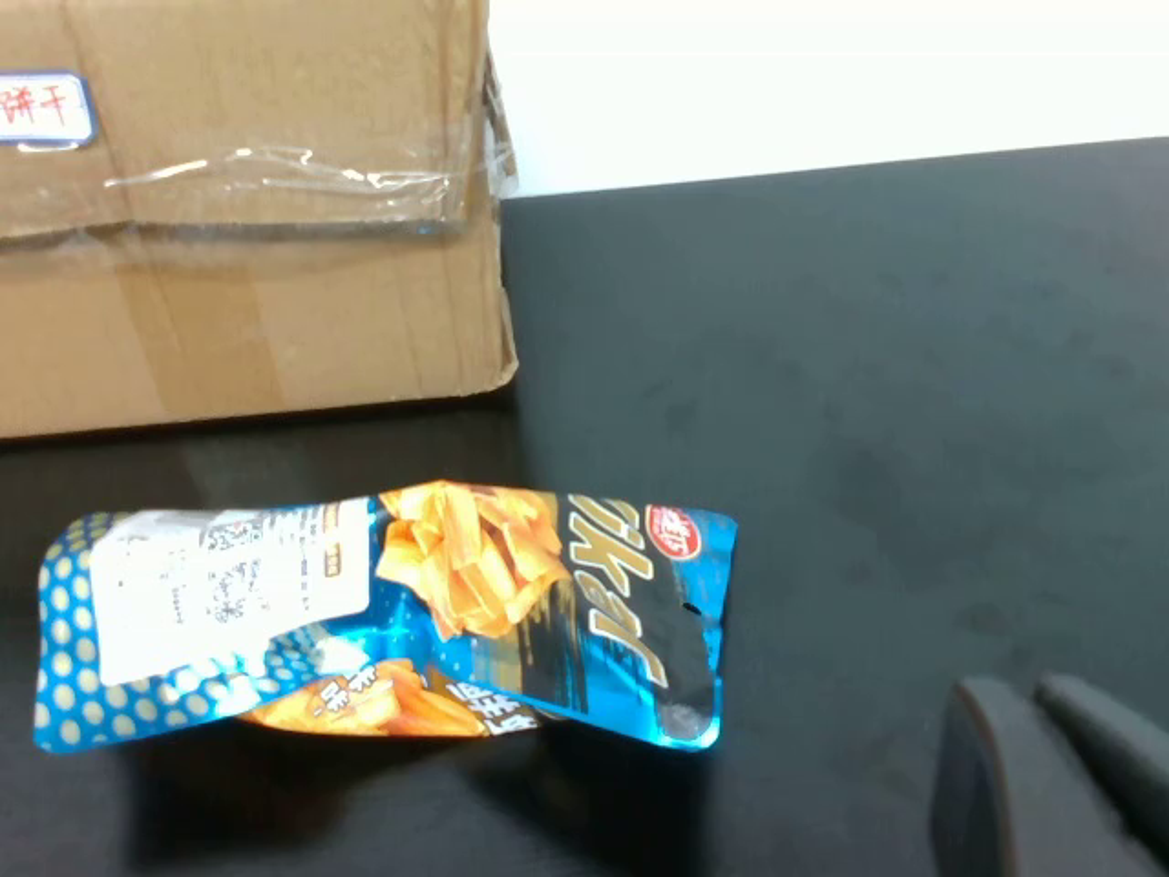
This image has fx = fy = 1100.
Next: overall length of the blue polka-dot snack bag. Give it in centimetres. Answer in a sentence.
In the real world, the longest dimension of the blue polka-dot snack bag is about 21.6 cm.

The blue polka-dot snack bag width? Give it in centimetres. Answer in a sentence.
The width of the blue polka-dot snack bag is 7.9 cm.

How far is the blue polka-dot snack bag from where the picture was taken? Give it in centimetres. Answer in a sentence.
From the viewpoint of this photo, the blue polka-dot snack bag is 35.4 cm away.

